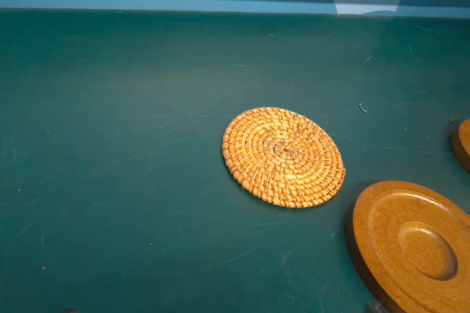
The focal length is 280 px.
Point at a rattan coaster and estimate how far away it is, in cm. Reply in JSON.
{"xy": [281, 153], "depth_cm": 23.0}
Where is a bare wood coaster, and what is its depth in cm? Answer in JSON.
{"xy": [430, 263], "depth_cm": 18.4}
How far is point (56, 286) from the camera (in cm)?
15.5
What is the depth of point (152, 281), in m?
0.161
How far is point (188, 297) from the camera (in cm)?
15.8
